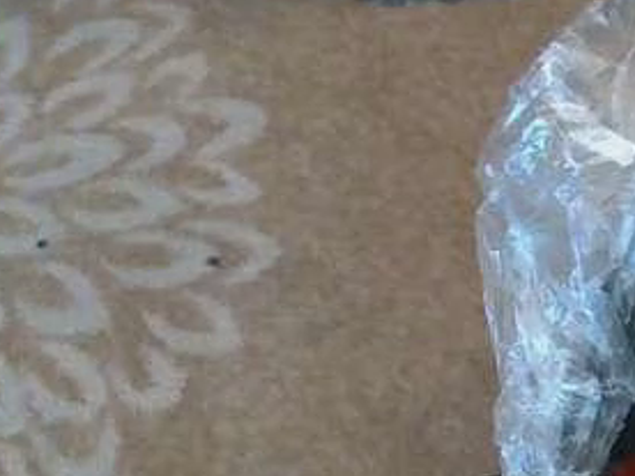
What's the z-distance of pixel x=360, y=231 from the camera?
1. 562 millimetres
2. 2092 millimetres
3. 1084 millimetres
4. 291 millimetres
1

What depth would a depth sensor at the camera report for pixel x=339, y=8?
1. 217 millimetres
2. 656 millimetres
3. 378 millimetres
2

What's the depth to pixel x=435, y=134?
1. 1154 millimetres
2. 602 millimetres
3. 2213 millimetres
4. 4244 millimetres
2

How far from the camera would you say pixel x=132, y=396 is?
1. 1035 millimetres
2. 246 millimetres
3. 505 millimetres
3

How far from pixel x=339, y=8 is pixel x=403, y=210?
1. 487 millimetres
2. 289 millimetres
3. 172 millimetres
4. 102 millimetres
3

